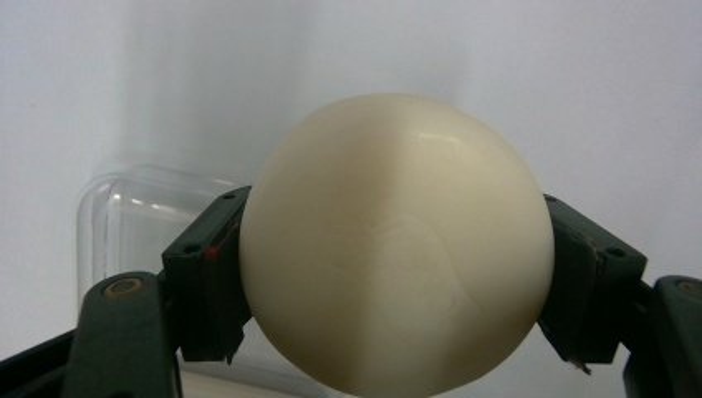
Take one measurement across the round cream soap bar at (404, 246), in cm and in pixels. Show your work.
Actual size ≈ 6.6 cm
Edges: (240, 246), (552, 246)
Size in pixels = 552 − 240 = 312 px
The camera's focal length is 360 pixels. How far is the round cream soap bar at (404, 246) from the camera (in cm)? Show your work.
Distance from the camera = focal length × actual size ÷ size in pixels = 360 × 6.6 ÷ 312 = 7.6 cm
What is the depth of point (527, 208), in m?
0.072
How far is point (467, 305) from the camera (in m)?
0.073
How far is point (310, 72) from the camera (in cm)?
14.9
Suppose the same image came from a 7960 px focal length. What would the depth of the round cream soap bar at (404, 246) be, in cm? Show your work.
Distance from the camera = focal length × actual size ÷ size in pixels = 7960 × 6.6 ÷ 312 = 168.4 cm
